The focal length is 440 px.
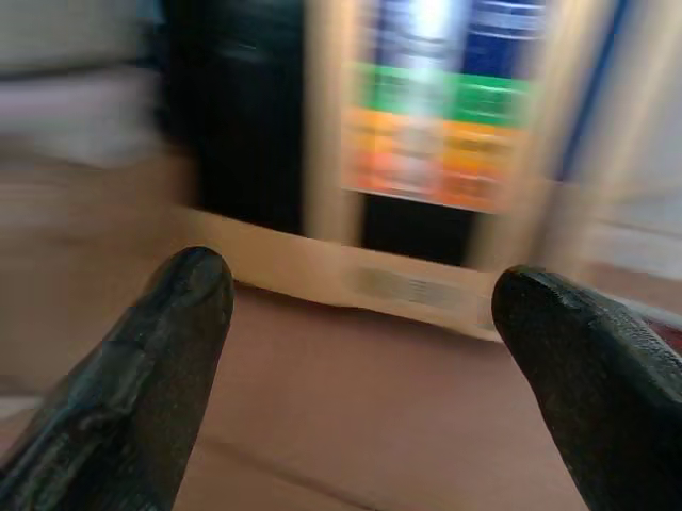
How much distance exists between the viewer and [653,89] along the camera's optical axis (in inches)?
6.59

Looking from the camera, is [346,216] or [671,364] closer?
[671,364]

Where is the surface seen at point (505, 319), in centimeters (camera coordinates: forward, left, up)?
(9.5, -3.6, -1.5)

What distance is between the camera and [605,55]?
165 mm

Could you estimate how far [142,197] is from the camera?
0.206m

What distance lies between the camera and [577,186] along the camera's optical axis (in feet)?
0.630

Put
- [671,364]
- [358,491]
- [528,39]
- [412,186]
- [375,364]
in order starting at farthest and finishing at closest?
[375,364] > [412,186] > [358,491] > [528,39] > [671,364]

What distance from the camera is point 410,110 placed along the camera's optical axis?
0.634 ft

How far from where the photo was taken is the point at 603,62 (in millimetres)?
166

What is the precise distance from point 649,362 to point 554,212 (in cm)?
15.5

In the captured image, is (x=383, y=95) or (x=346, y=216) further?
(x=346, y=216)

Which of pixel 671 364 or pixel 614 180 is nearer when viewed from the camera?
pixel 671 364

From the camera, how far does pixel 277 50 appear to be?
0.654 feet

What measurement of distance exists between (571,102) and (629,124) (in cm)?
2.5

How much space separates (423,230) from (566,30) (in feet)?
0.344

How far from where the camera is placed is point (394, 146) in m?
0.204

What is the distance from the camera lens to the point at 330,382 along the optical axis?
0.239 metres

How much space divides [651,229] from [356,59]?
30.0cm

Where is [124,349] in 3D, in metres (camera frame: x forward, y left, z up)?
(0.061, 0.032, -0.014)

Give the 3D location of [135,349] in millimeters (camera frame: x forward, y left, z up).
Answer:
(61, 30, -14)

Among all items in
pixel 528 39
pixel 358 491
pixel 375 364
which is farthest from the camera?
pixel 375 364

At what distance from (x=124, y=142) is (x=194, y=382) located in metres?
0.157

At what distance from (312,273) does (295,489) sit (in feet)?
0.384
